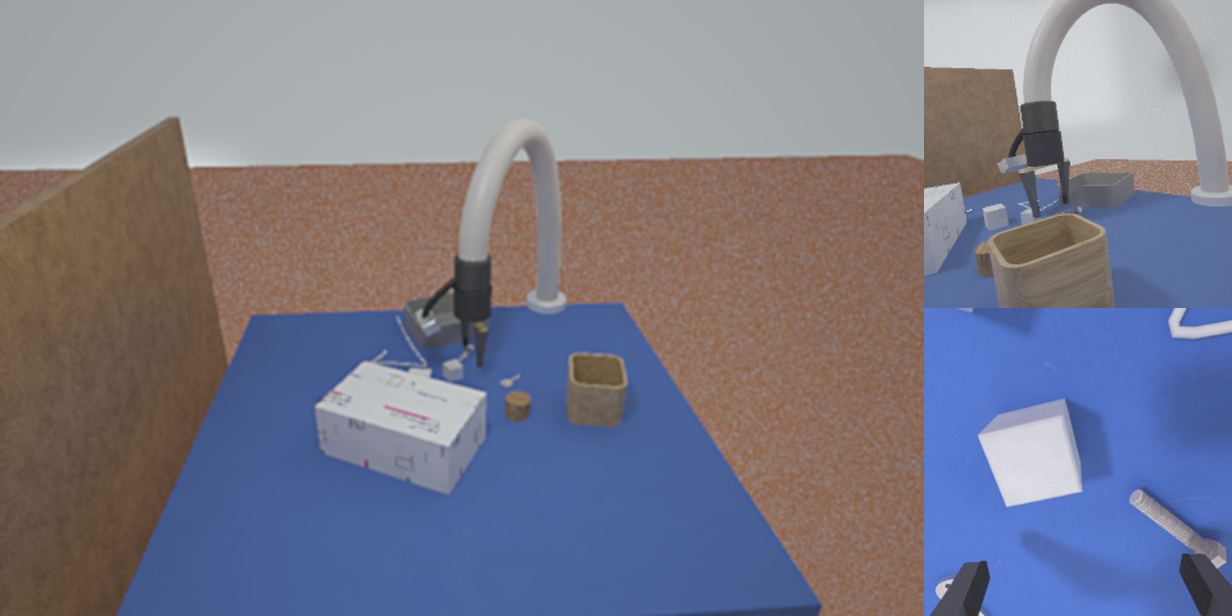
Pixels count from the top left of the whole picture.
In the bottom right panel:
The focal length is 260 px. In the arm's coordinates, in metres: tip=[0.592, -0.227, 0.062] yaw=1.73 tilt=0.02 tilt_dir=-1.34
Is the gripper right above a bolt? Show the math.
Bolt: at (1179, 529)
Where the gripper would land: (1081, 522)
Offset right in the picture ~ 0.044 m
Offset up in the picture ~ 0.003 m
Picture right, in the arm's axes = (cos(yaw), sin(yaw)) = (cos(1.73), sin(1.73)) = (-0.159, 0.987)
Picture up, in the arm's axes = (-sin(yaw), cos(yaw)) = (-0.987, -0.159)
Move = offset right * picture right + offset up * picture up = 0.044 * (-0.159, 0.987) + 0.003 * (-0.987, -0.159) = (-0.010, 0.043) m
New position = tip + move = (0.592, -0.227) + (-0.010, 0.043) = (0.582, -0.184) m
Distance to move = sqrt((-0.010)**2 + 0.043**2) = 0.044 m
Lined up (within 0.02 m)? 0.044 >= 0.02, so no
